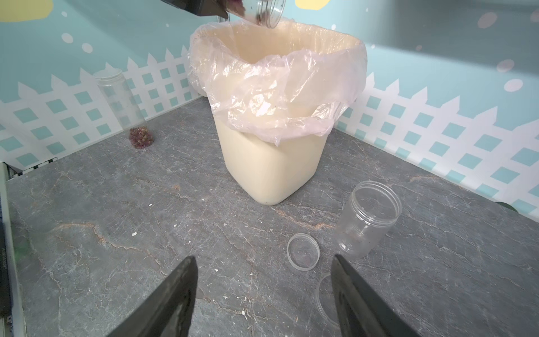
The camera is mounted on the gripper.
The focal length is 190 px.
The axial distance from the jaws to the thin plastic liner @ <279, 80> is 14 centimeters.
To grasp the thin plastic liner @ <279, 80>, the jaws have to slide right.
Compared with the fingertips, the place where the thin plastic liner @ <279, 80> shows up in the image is higher.
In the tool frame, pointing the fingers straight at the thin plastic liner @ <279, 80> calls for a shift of 1 centimeter to the right and 7 centimeters up.
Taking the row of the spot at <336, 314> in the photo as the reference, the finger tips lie above it.
